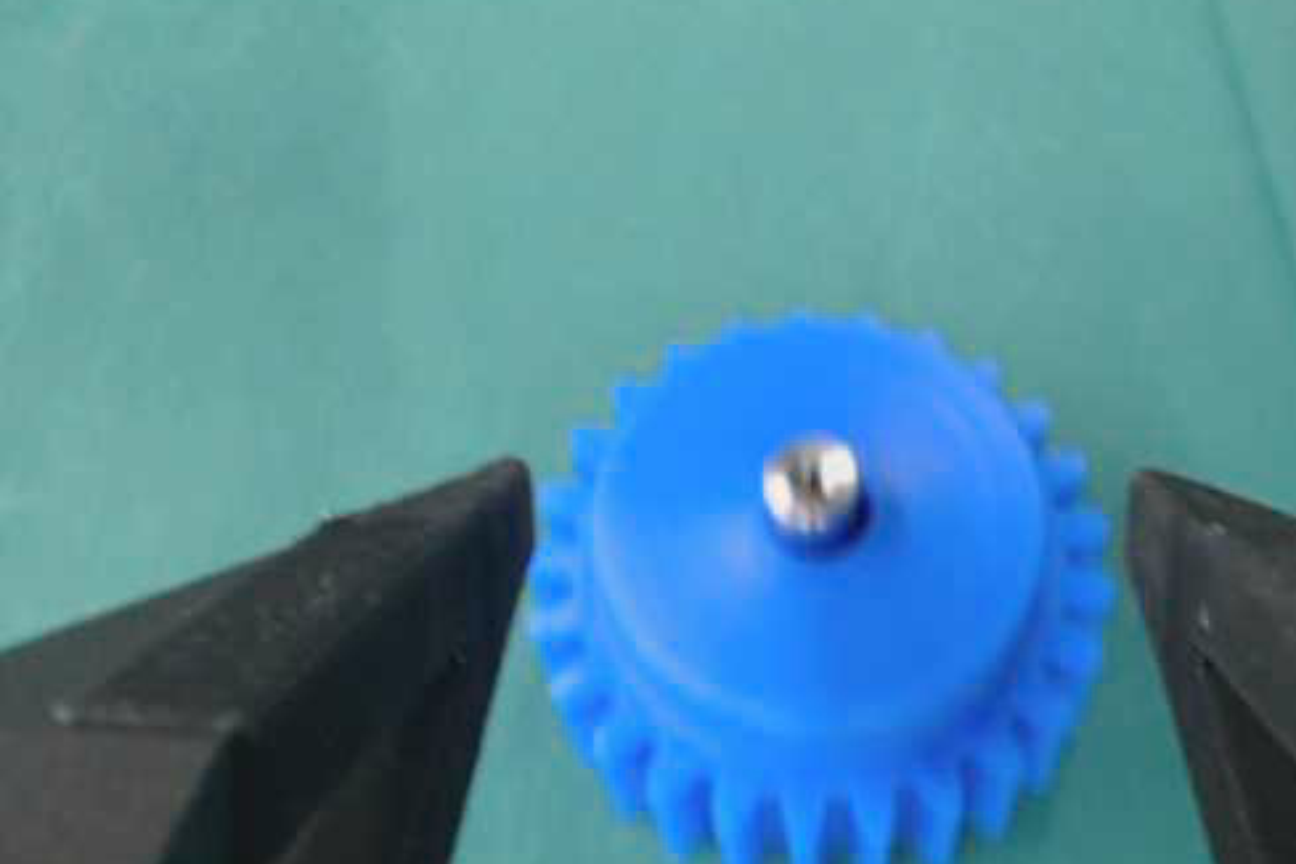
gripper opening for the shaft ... 1.3 cm
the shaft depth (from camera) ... 21.6 cm
